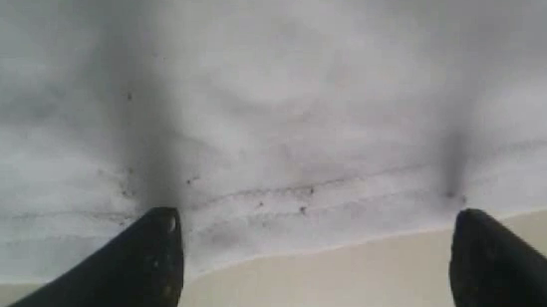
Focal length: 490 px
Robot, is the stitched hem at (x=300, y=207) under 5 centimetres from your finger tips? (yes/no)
Yes.
